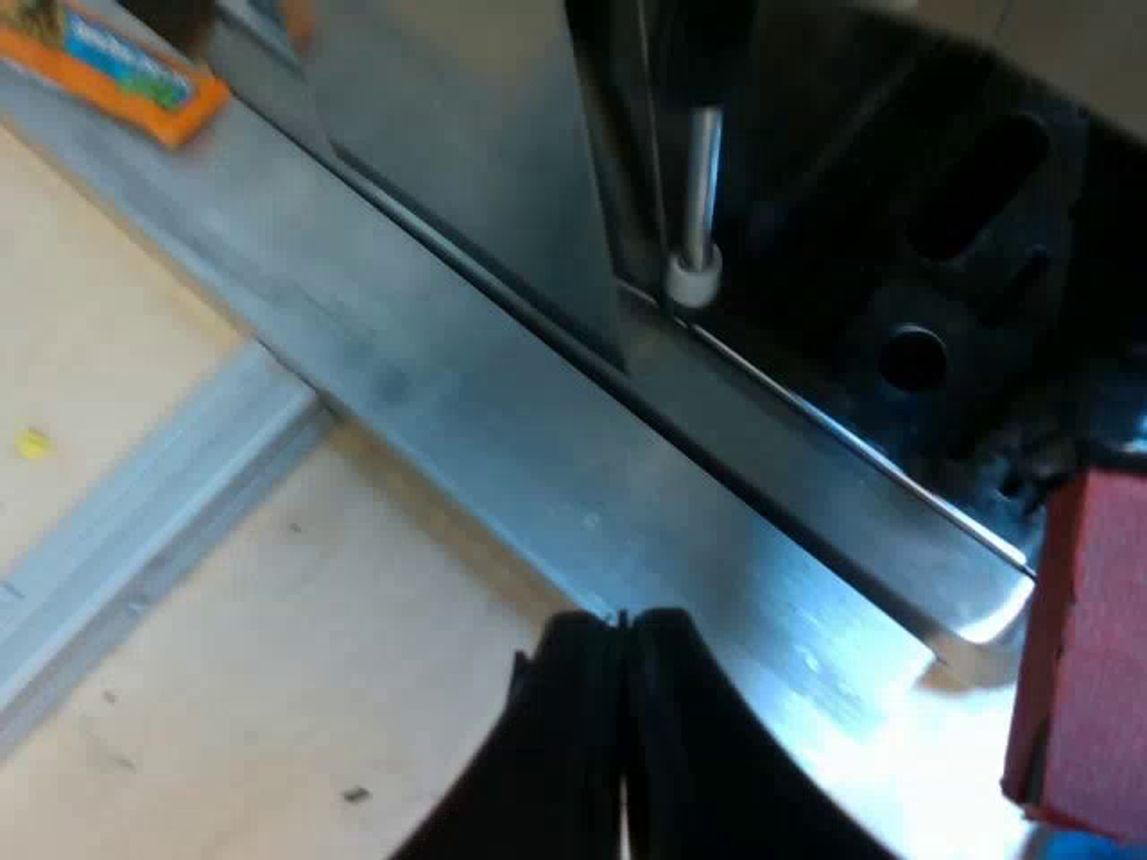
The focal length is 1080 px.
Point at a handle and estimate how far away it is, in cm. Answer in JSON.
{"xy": [1083, 663], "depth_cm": 15.5}
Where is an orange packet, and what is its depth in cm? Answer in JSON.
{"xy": [135, 83], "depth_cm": 33.0}
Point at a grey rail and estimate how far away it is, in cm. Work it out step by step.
Location: (142, 518)
Edge pixels: (83, 500), (169, 586)
Span in the image = √((169 - 83)² + (586 - 500)²) = 122 px
Physical span ≈ 3.7 cm
Distance from the camera = focal length × physical span / span in the image = 1080 × 3.7 / 122 = 32.8 cm
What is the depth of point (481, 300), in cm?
31.4
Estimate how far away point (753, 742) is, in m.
0.088
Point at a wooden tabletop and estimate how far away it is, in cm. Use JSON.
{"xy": [267, 717], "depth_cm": 33.1}
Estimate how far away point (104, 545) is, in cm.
32.1
